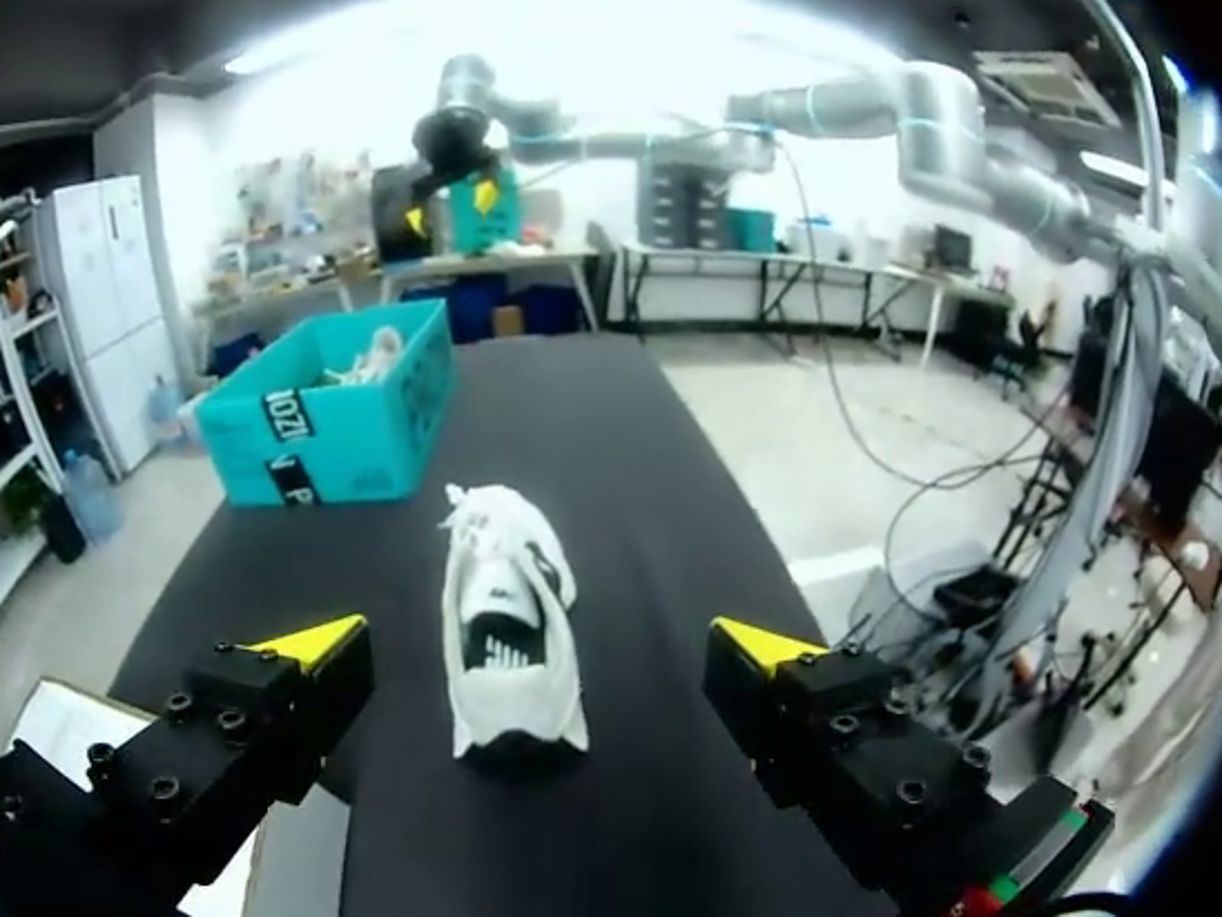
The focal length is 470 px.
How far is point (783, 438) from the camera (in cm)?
203.6
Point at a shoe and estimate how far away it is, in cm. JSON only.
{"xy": [522, 681], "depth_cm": 22.9}
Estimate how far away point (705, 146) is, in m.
0.655
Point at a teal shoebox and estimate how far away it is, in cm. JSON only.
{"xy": [288, 438], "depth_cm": 50.3}
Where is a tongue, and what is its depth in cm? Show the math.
Pixel: (496, 587)
Endpoints: (463, 589), (532, 594)
Apparent size = √((532 − 463)² + (594 − 589)²) = 69 px
Physical size ≈ 4.9 cm
Depth = focal length × physical size ÷ apparent size = 470 × 4.9 ÷ 69 = 33.4 cm
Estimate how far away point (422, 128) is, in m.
0.521
